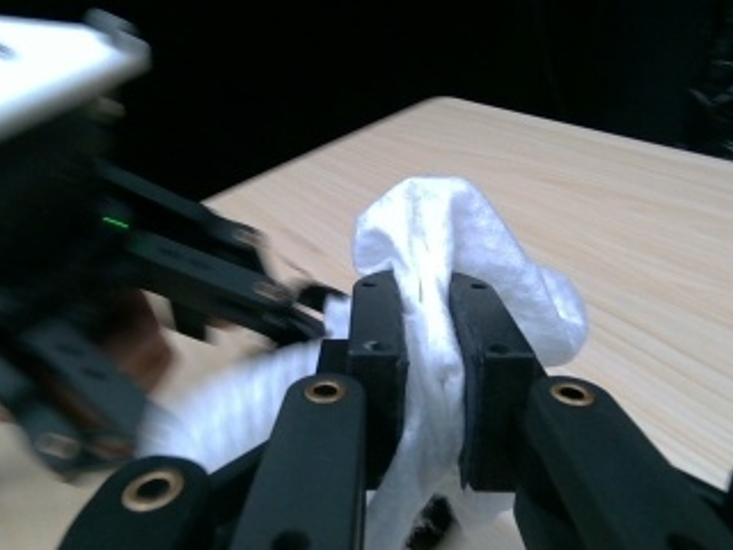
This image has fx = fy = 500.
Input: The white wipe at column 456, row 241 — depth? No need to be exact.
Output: I'd say 11 cm.
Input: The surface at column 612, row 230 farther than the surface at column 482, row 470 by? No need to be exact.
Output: 29 cm.
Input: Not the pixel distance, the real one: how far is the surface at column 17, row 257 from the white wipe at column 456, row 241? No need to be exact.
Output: approx 12 cm
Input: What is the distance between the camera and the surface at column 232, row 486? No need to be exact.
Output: Depth: 6 cm.
